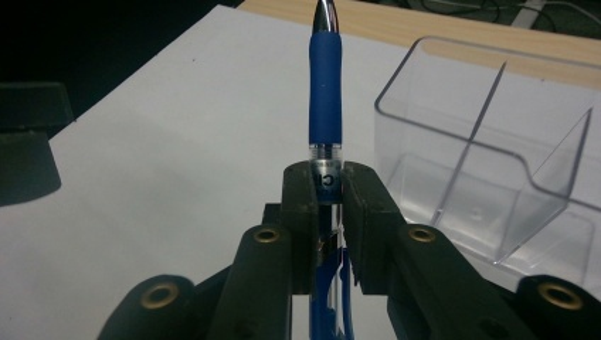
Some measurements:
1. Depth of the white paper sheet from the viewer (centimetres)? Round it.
27 cm
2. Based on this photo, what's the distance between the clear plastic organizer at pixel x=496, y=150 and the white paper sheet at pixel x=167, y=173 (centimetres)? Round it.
25 cm
